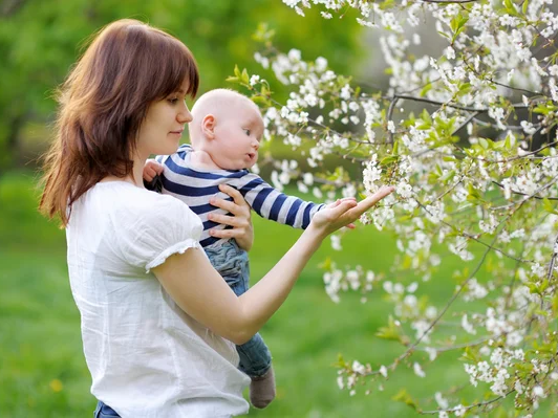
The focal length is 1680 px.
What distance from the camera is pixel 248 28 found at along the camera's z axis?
1007 inches

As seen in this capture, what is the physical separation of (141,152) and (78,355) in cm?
1005

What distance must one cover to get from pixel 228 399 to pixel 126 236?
2.02 feet

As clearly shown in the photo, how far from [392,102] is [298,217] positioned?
1908 millimetres

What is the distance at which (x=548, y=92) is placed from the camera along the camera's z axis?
6.99 metres

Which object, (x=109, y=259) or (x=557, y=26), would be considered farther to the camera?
(x=557, y=26)

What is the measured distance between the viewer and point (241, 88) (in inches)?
901

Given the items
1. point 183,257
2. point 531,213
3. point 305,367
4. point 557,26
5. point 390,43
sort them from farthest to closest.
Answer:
1. point 305,367
2. point 390,43
3. point 531,213
4. point 557,26
5. point 183,257

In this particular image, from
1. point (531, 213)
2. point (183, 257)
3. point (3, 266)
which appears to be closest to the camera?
point (183, 257)

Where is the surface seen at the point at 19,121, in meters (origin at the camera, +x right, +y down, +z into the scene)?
(-4.29, -1.46, 27.88)

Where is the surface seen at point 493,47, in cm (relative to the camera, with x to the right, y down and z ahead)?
(85, -64, 667)

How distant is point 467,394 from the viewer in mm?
11693

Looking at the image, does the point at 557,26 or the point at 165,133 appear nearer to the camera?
the point at 165,133

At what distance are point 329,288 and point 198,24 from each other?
16319 mm

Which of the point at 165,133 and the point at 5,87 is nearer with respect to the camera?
the point at 165,133

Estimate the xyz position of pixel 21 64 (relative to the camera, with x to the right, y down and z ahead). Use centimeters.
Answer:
(-369, -208, 2419)

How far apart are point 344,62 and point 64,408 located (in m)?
19.9

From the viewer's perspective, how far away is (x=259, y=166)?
29.6 feet

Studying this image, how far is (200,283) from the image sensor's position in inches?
163

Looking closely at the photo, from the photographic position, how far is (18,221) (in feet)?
97.2

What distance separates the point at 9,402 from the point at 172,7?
1208cm

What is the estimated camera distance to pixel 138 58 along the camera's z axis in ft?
14.0

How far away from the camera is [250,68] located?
26989mm
